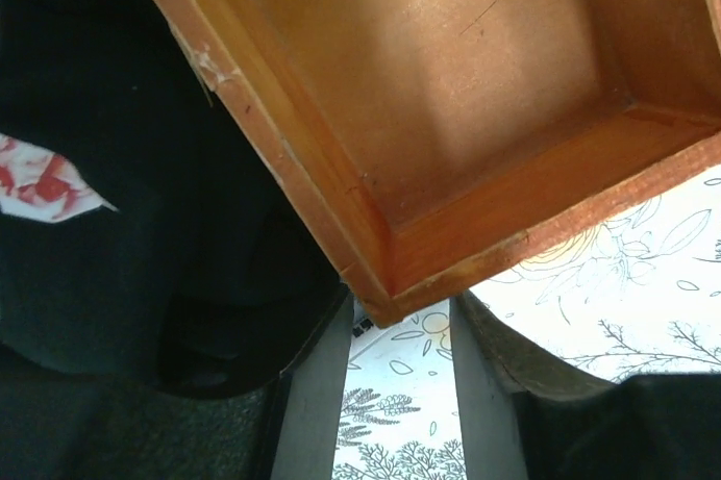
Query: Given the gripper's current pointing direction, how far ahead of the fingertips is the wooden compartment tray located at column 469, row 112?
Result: Around 1.2 inches
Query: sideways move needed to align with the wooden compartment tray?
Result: Right: 0.8 inches
